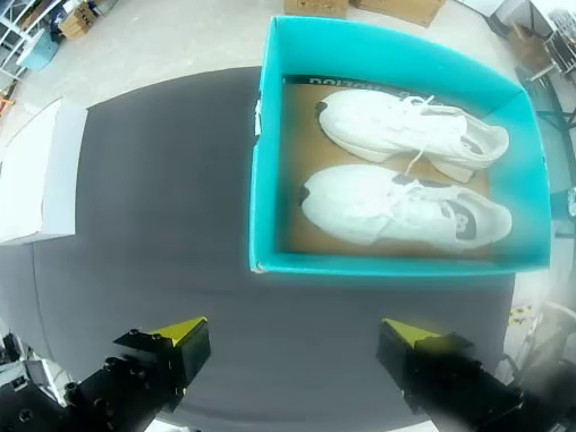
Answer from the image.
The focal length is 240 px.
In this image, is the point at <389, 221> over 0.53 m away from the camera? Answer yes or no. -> No.
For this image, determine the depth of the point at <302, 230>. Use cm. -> 33.7 cm.
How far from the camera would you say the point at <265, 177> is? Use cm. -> 23.9 cm.
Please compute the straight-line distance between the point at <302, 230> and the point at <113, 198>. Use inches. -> 13.8 in.
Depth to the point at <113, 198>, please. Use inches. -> 14.2 in.
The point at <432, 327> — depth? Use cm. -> 32.8 cm.
